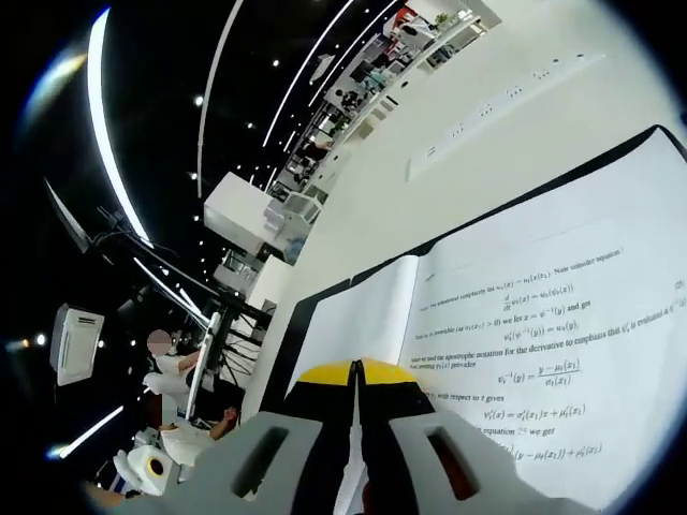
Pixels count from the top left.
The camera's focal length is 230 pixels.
Estimate how far from the lens point 419,342 is. Use m. 0.103 m
Tell me the distance from the viewpoint to point 320,73. Use m. 4.071 m
For this photo, is point 517,340 or point 207,367 closer to the camera? Point 517,340
please estimate depth for point 511,342
Use m. 0.064 m
Is point 272,168 farther from the camera than point 432,178, or is it the other way around? Point 272,168
How far does point 432,178 sit from point 320,73 (m)? 6.030 m
Q: distance between point 419,342 and point 517,340 (m)? 0.050 m
